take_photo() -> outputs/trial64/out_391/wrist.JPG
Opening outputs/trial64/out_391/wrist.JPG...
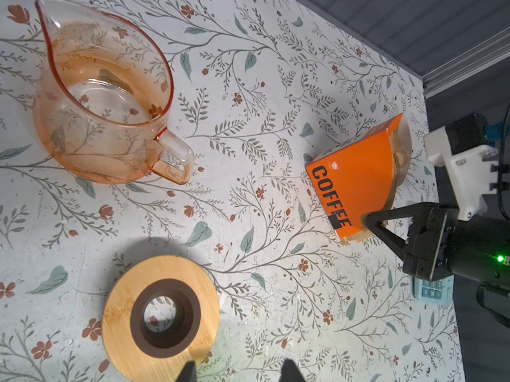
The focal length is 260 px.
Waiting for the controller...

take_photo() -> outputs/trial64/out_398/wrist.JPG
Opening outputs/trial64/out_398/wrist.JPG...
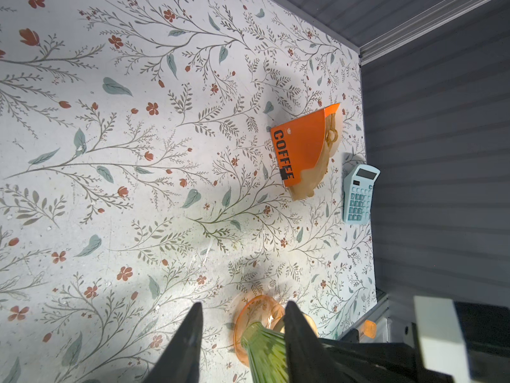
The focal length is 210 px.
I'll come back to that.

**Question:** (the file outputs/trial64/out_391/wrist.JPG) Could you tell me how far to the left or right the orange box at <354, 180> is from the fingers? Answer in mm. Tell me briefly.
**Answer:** 149 millimeters to the right.

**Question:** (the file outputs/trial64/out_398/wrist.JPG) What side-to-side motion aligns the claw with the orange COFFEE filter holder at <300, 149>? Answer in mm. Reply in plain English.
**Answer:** Roughly 106 millimeters to the right for the orange COFFEE filter holder at <300, 149>.

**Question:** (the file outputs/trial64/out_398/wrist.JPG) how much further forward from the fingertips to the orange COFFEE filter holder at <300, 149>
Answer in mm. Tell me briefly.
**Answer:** 301 millimeters along the approach axis.

